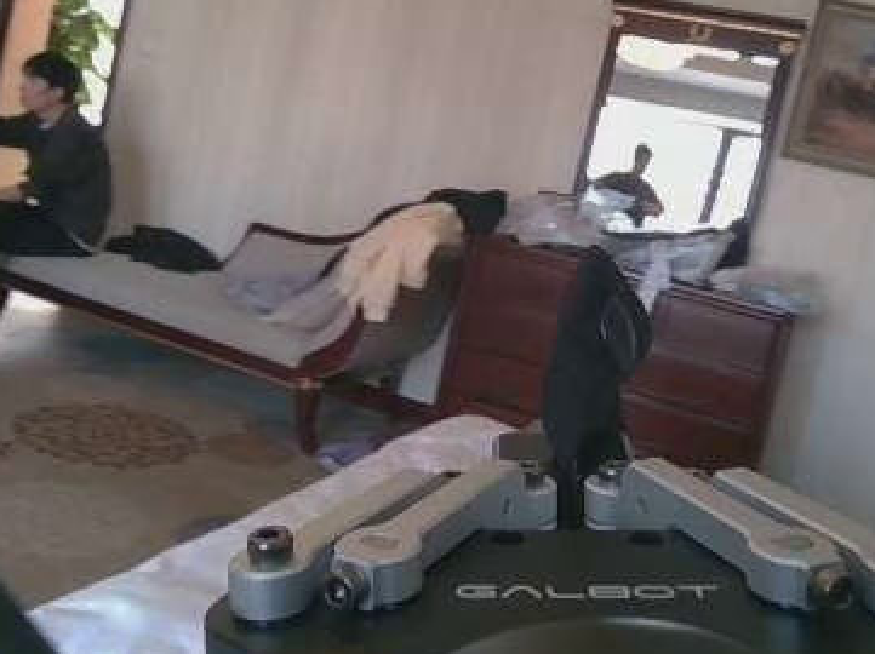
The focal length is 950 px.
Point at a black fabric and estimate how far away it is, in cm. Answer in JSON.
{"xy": [166, 248], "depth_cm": 422.8}
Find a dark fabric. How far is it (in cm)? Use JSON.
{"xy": [69, 180], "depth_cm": 379.6}
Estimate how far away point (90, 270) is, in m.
3.774
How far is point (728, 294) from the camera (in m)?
3.229
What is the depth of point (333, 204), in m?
4.221
